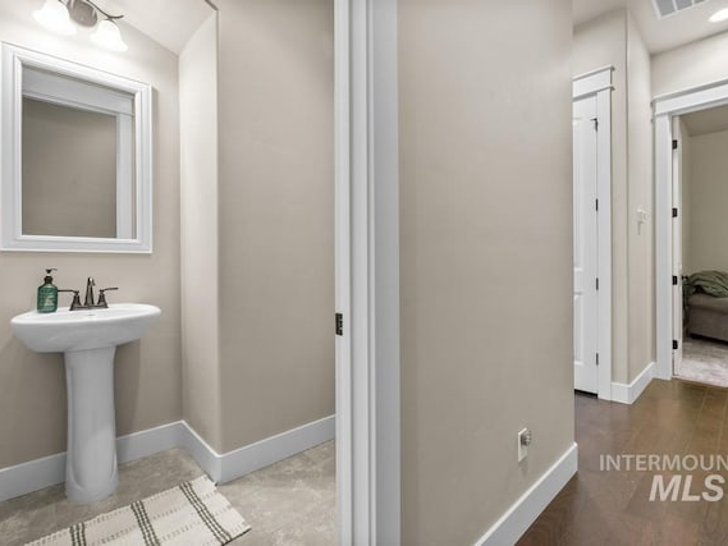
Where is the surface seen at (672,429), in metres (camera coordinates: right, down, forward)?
(1.84, 0.93, 2.26)

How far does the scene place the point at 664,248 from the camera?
3109mm

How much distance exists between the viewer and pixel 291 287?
211cm

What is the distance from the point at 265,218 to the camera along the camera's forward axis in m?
1.99

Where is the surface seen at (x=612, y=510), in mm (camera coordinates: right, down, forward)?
(1011, 968, 1553)

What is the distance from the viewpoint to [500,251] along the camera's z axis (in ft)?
4.35

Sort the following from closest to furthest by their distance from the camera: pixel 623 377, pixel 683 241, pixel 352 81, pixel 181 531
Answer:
1. pixel 352 81
2. pixel 181 531
3. pixel 623 377
4. pixel 683 241

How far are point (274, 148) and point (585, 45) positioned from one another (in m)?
2.45

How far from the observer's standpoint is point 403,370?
1.00 m

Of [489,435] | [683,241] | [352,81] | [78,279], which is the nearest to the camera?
[352,81]

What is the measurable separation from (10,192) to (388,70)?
183cm

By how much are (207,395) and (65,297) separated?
32.6 inches

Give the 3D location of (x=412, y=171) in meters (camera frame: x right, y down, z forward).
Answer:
(0.13, -0.26, 1.01)

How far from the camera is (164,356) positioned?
7.25 feet

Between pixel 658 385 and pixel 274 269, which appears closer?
pixel 274 269

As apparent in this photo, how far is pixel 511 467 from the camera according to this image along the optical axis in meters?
1.38

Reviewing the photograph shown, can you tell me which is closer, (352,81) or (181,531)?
(352,81)

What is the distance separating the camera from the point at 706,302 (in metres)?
4.33

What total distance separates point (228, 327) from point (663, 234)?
3.39m

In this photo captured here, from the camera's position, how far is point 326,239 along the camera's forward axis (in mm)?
2271

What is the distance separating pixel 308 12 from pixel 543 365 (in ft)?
7.00

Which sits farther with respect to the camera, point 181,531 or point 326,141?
point 326,141

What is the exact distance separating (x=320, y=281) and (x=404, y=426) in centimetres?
134
